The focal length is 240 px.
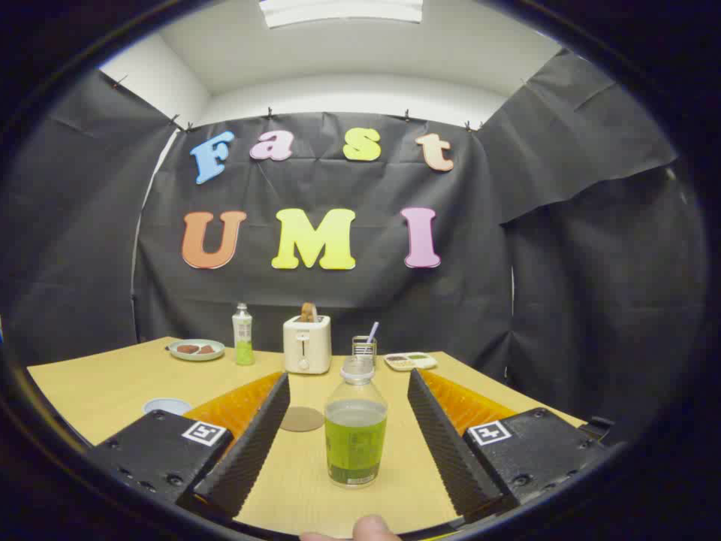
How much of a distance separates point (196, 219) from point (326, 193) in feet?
2.071

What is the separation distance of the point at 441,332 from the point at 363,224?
24.02 inches

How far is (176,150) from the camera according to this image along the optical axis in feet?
3.133

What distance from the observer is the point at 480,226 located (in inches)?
38.75

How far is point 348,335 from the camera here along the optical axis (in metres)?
0.913

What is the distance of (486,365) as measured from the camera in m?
0.903

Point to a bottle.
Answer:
(355, 424)

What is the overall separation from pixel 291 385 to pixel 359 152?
3.678 feet

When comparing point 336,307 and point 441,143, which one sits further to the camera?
point 441,143

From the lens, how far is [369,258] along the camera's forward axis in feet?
3.139

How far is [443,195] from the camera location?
1.005 meters

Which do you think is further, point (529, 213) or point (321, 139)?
point (321, 139)

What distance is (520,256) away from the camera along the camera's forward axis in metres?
0.896

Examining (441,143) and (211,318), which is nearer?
(211,318)

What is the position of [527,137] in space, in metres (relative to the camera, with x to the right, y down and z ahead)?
(0.760, -0.688, 0.711)

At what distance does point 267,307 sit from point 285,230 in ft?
1.204

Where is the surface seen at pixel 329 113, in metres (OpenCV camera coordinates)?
(-0.165, -1.021, 1.072)

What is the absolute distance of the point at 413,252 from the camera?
0.971 metres
